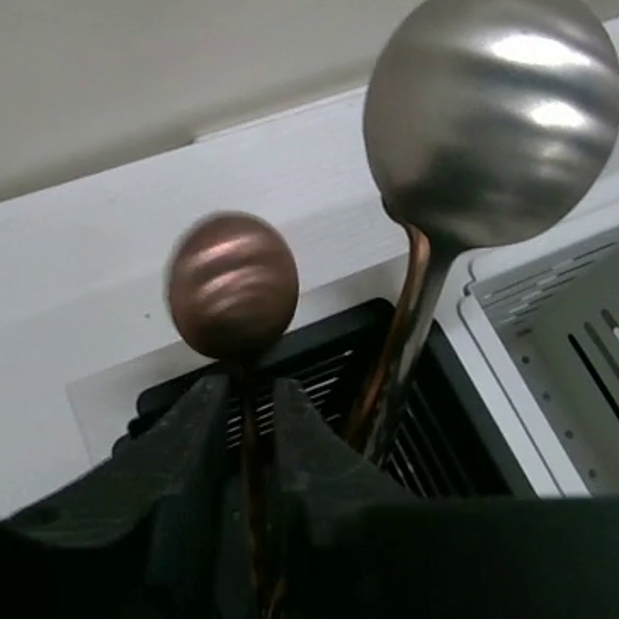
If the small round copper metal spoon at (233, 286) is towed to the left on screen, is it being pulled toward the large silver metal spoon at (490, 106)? no
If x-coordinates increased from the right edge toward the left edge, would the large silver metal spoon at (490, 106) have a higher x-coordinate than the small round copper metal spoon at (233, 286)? no
